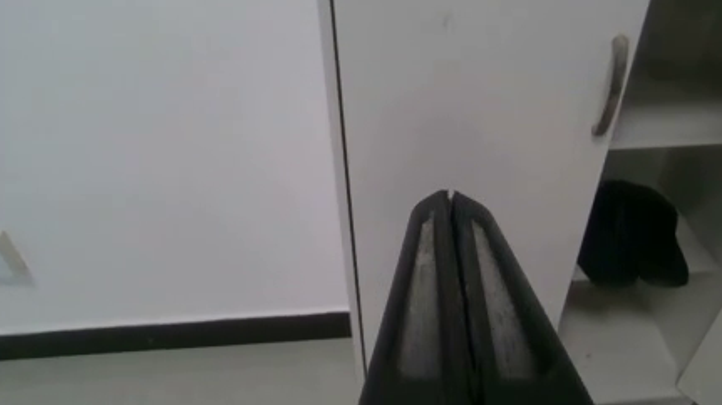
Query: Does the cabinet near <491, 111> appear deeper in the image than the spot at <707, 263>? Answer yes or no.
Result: No
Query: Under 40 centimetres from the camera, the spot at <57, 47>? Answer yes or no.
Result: No
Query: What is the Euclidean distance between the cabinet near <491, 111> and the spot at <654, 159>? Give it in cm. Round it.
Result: Approximately 59 centimetres.
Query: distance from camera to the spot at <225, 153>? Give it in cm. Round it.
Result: 94 centimetres from the camera.
